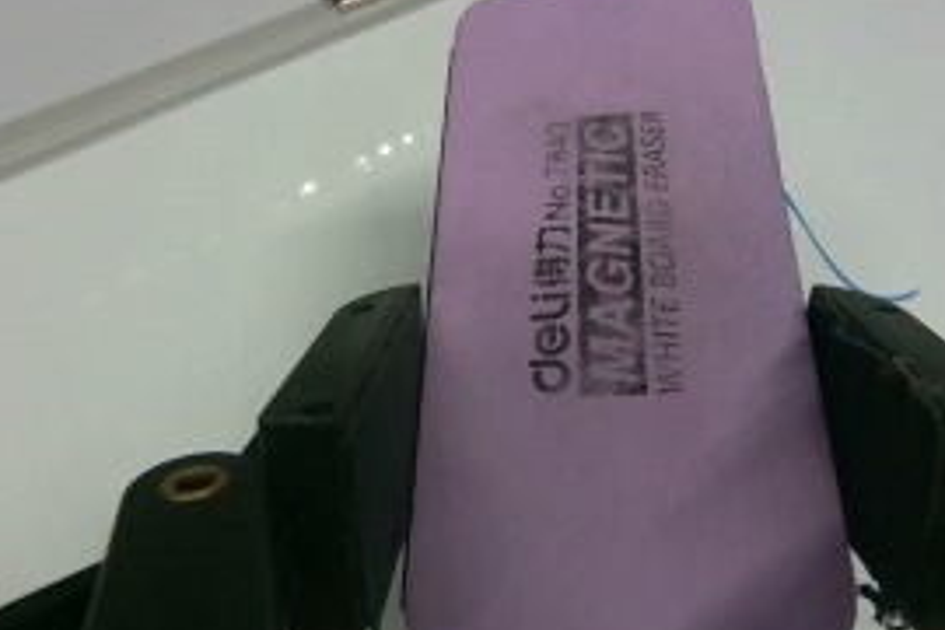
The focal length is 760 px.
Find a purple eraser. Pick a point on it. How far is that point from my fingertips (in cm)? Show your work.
Where the fingertips would meet: at (607, 369), depth ≈ 11.4 cm
Purple eraser: at (631, 558), depth ≈ 8.4 cm
Ahead = object depth - fingertip depth = 8.4 - 11.4 = -3.0 cm
Right of the fingertips ≈ 0.0 cm
Down from the fingertips ≈ 1.9 cm
Total distance = √(ahead² + right² + down²) = √((-3.0)² + 0.0² + 1.9²) = 3.6 cm
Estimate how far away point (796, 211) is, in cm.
19.2
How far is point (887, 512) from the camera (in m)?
0.077
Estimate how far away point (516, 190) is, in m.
0.103
